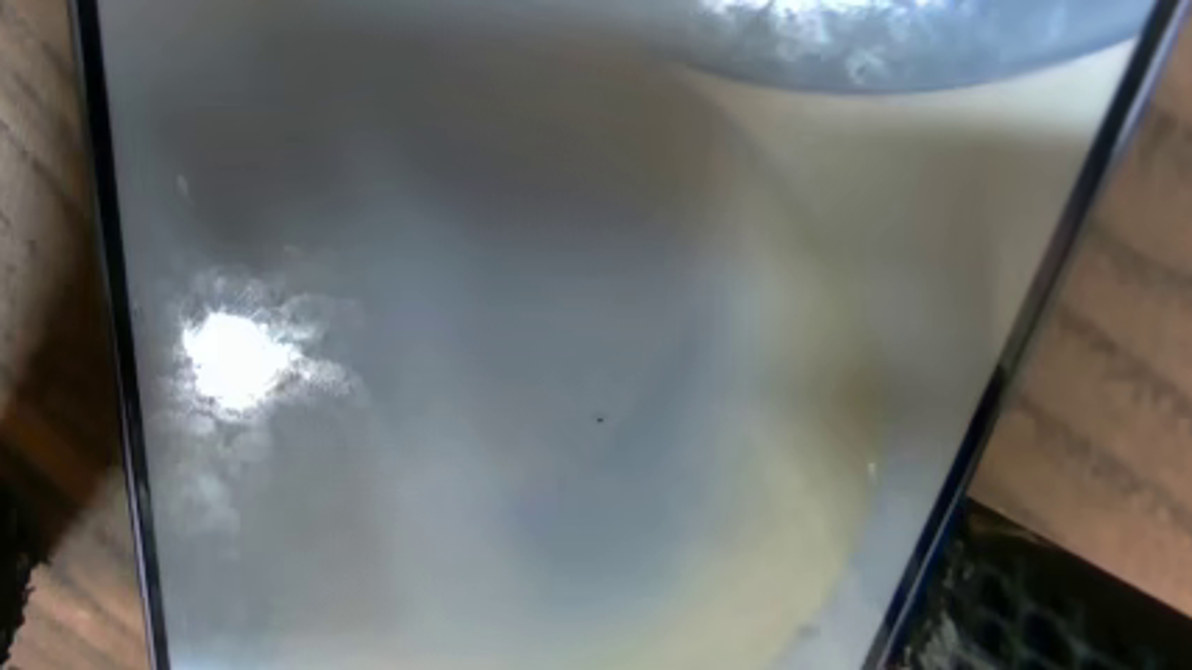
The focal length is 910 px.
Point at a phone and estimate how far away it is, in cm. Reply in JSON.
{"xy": [626, 15], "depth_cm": 6.9}
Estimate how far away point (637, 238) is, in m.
0.077
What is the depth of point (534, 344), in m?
0.082
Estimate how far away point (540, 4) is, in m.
0.069
